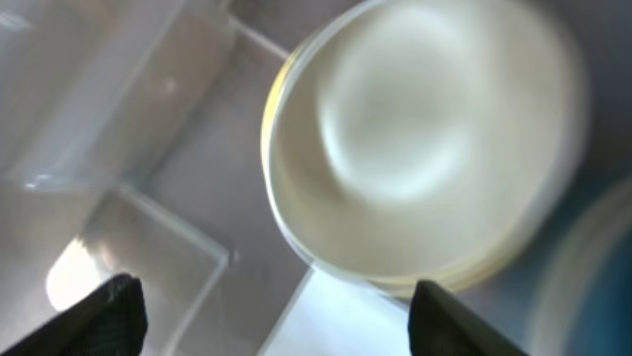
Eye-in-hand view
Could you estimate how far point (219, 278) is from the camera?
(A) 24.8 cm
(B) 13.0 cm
A
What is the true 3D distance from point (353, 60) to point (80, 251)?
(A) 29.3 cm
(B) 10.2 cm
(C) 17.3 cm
C
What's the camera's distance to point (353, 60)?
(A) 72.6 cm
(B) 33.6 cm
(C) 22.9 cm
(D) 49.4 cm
C
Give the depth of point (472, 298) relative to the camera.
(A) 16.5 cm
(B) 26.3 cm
B
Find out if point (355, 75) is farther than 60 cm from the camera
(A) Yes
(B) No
B
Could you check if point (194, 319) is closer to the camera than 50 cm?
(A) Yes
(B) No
A
